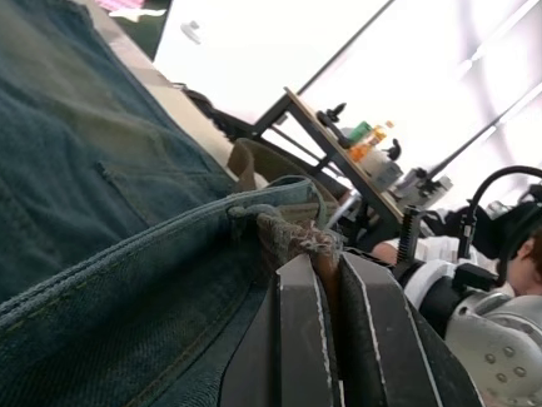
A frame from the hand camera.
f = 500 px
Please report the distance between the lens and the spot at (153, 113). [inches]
about 18.3 inches

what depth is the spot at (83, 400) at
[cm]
about 10.1 centimetres

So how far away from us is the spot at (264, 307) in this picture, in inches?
about 3.0 inches

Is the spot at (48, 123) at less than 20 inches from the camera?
yes

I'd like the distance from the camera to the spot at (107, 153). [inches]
about 12.9 inches

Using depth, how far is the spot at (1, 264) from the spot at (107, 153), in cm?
about 15.8 centimetres

